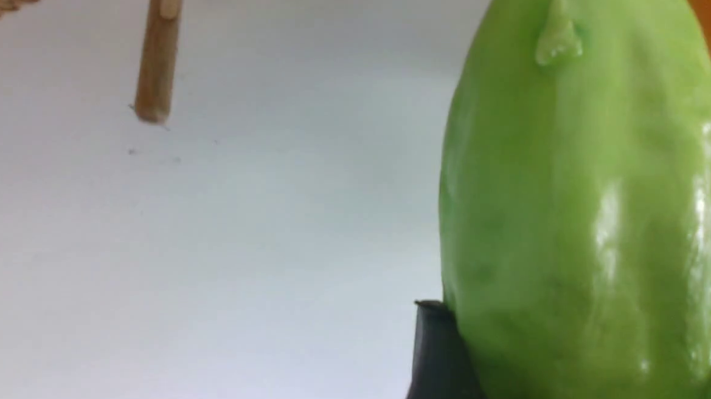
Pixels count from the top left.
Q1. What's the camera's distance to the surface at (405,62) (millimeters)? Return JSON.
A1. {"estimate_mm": 171}

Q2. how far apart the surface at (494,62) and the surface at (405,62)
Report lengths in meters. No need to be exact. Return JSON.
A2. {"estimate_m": 0.09}

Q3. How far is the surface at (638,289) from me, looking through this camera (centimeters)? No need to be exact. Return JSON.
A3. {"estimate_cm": 8}

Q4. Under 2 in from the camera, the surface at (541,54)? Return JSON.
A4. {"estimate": false}

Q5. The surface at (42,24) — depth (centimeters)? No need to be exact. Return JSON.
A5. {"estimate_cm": 16}

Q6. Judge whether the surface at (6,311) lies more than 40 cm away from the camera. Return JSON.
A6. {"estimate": false}

